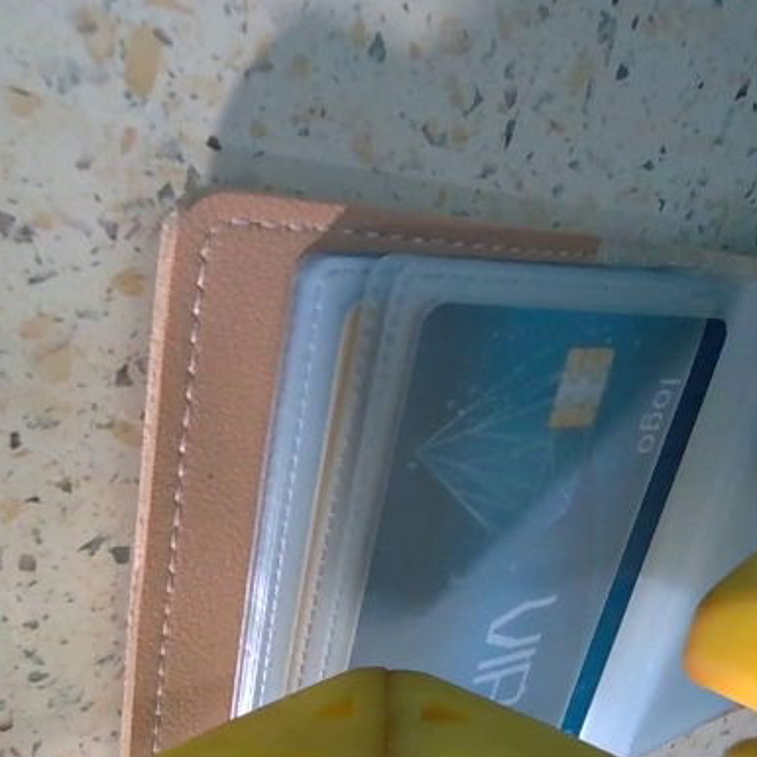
- the card holder seen at x=203, y=455 from fingertips, gripper axes: Left: 2.0 cm, up: 3.3 cm, forward: 0.5 cm.
- Gripper-view vertical move to the blue credit card seen at x=531, y=496: Up.
- sideways alignment to the blue credit card seen at x=531, y=496: Right: 1.9 cm.
- viewer distance to the blue credit card seen at x=531, y=496: 10.3 cm.
